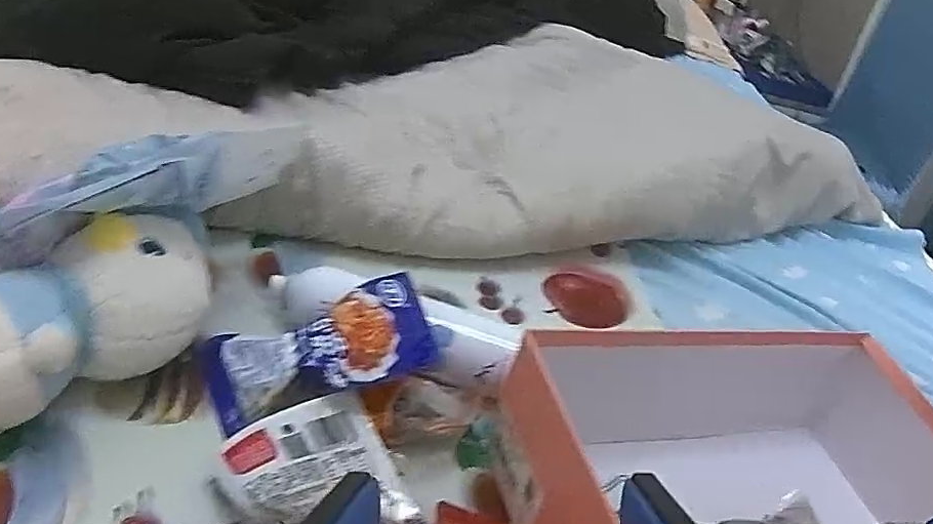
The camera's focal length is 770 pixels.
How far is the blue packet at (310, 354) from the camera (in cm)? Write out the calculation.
True span ≈ 16.8 cm
Endpoints: (208, 389), (423, 316)
Span in pixels = √((423 − 208)² + (389 − 316)²) = 227 px
Depth = focal length × true span ÷ span in pixels = 770 × 16.8 ÷ 227 = 57.0 cm
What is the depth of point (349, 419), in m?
0.510
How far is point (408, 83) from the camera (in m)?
0.829
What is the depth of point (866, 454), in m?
0.621
